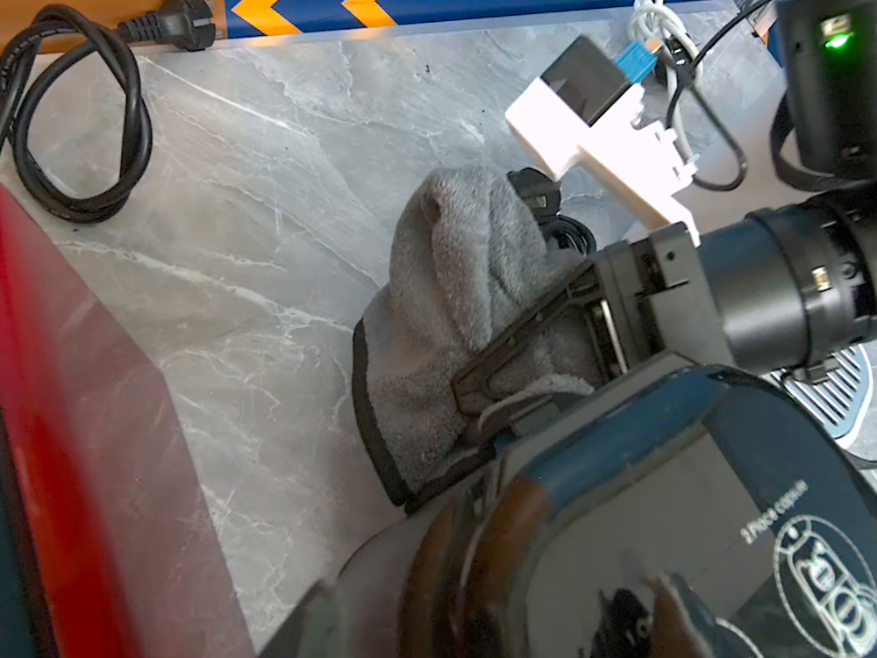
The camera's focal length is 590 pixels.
> How far ahead of the fingertips, along the approach axis, is the grey terry cloth at (459, 286)?
14 cm
> can u tell if the grey terry cloth at (459, 286) is left or right of gripper
left
